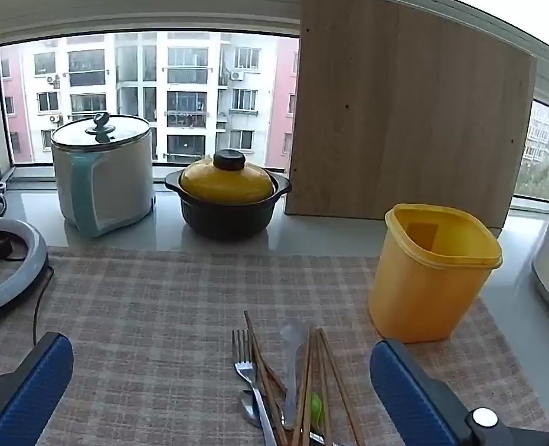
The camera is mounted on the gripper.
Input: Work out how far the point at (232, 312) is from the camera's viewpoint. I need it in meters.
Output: That's 0.433 meters.
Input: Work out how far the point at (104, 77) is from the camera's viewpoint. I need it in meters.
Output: That's 0.620 meters.
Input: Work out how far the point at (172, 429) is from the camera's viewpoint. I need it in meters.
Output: That's 0.288 meters.
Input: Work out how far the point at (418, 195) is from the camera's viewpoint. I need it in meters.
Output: That's 0.689 meters.
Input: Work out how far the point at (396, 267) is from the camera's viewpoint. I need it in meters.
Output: That's 0.389 meters.
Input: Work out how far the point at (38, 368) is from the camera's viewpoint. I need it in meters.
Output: That's 0.075 meters.
